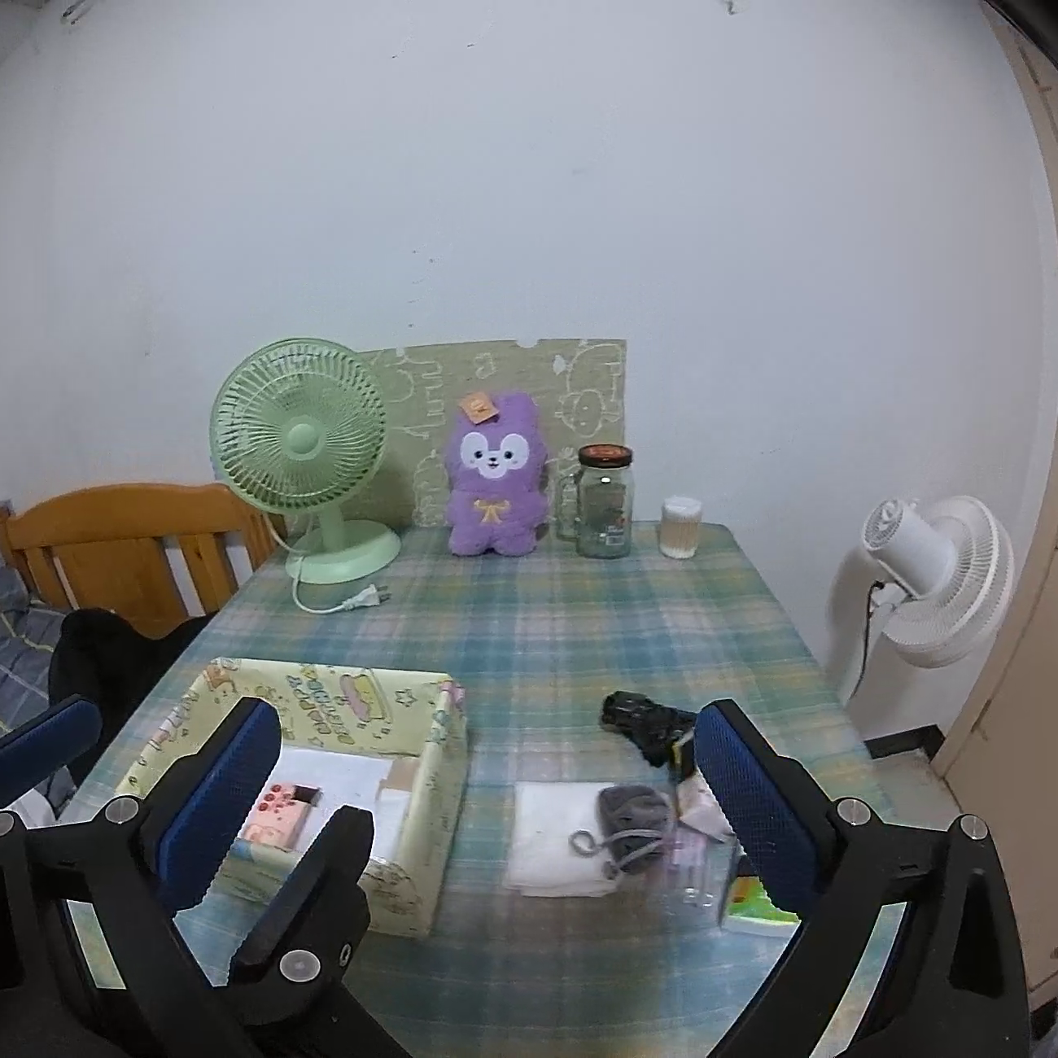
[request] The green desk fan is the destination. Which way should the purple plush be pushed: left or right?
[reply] left
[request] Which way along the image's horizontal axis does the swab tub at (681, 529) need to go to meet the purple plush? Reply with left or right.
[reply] left
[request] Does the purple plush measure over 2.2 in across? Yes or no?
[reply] yes
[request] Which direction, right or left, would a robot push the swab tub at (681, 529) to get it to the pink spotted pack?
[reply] left
